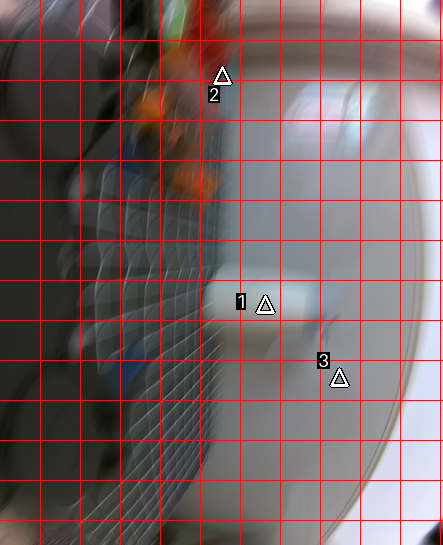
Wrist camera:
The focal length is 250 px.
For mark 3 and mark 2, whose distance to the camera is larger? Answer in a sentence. Mark 3 is more distant.
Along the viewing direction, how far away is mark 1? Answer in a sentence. I'd estimate 49.1 centimeters.
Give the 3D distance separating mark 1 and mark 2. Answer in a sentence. I get 50.4 centimeters.
